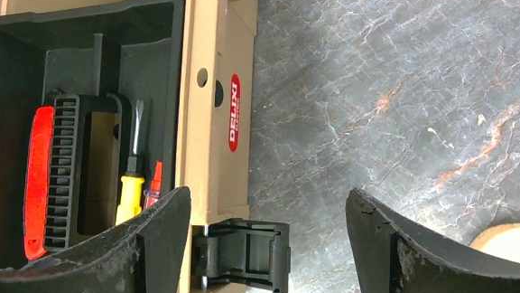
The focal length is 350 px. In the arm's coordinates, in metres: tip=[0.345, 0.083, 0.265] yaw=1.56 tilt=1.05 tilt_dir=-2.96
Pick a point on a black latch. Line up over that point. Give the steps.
Black latch: pixel (242, 251)
Spot straight below the gripper: (339, 198)
Gap right in the picture: about -0.064 m
Gap up in the picture: about -0.042 m
Picture right, in the arm's axes = (cos(yaw), sin(yaw)) = (cos(1.56), sin(1.56)) = (0.011, 1.000)
Picture up, in the arm's axes = (-sin(yaw), cos(yaw)) = (-1.000, 0.011)
Move = gap right * picture right + gap up * picture up = -0.064 * (0.011, 1.000) + (-0.042) * (-1.000, 0.011) = (0.041, -0.064) m
Goal = tip + move = (0.345, 0.083) + (0.041, -0.064) = (0.386, 0.019) m
Length of the move = sqrt(0.041^2 + (-0.064)^2) = 0.076 m
Lined up before the move (within 0.02 m)? 0.076 >= 0.02, so no
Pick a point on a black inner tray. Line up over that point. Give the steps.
Black inner tray: pixel (120, 46)
Spot straight below the gripper: (339, 198)
Gap right in the picture: about -0.184 m
Gap up in the picture: about 0.143 m
Picture right, in the arm's axes = (cos(yaw), sin(yaw)) = (cos(1.56), sin(1.56)) = (0.011, 1.000)
Picture up, in the arm's axes = (-sin(yaw), cos(yaw)) = (-1.000, 0.011)
Move = gap right * picture right + gap up * picture up = -0.184 * (0.011, 1.000) + 0.143 * (-1.000, 0.011) = (-0.145, -0.182) m
Goal = tip + move = (0.345, 0.083) + (-0.145, -0.182) = (0.200, -0.099) m
Length of the move = sqrt((-0.145)^2 + (-0.182)^2) = 0.233 m
Lined up before the move (within 0.02 m)? 0.233 >= 0.02, so no
